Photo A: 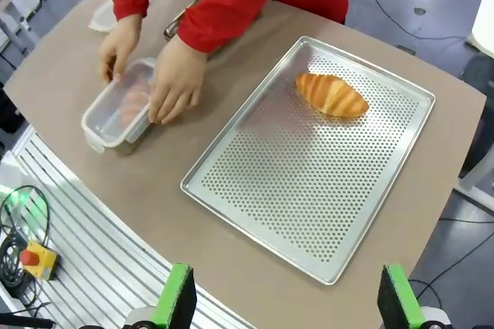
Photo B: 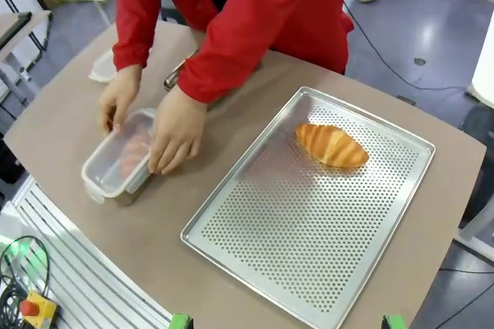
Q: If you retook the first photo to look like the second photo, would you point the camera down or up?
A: up
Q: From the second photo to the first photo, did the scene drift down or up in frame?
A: up
